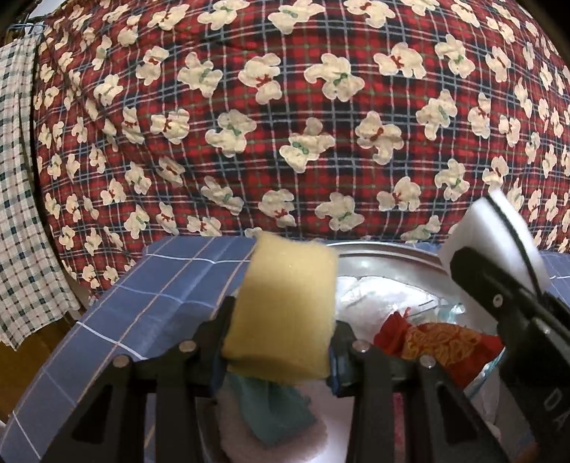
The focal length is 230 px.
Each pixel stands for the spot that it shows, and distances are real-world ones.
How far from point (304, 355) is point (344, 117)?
290mm

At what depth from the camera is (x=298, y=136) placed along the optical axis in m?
0.297

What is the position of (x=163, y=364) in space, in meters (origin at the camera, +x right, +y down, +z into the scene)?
(-0.042, 0.046, 0.062)

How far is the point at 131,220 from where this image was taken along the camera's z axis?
1.452 ft

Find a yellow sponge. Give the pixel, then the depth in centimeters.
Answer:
[283,308], 8.7 centimeters

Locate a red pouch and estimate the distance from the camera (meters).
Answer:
(442, 345), 0.105 meters

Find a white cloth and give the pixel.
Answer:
(374, 300)

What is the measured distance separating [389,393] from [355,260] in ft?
0.692

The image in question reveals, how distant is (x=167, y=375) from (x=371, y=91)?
341 mm

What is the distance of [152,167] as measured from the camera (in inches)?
14.37

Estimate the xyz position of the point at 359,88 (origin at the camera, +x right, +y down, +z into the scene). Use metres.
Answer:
(0.100, -0.190, 0.249)

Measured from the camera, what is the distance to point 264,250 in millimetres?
107

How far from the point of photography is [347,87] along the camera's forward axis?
251 millimetres

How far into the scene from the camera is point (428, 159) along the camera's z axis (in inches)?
11.16

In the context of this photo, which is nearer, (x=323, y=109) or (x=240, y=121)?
(x=323, y=109)

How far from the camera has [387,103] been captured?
0.833 ft

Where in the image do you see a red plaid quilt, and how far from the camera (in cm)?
[299,120], 28.5 cm

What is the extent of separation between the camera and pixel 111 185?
1.349ft

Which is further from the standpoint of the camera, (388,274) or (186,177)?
(186,177)

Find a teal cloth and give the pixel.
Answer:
[277,409]

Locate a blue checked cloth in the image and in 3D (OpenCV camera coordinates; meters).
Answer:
(161, 289), at (-0.169, 0.078, 0.274)

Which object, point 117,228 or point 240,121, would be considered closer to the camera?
point 240,121

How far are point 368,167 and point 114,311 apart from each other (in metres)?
0.404
